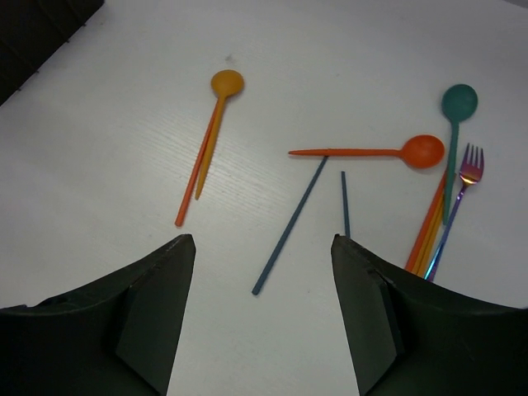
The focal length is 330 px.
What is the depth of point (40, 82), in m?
0.421
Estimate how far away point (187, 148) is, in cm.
38.8
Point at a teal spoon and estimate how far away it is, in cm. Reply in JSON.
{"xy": [460, 99], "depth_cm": 38.3}
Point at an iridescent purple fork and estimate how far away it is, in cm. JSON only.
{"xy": [472, 168], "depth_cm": 35.7}
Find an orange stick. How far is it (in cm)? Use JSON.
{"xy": [182, 212], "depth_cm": 36.2}
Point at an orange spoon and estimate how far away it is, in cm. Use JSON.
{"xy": [422, 152], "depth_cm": 36.3}
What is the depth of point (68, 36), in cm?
43.8
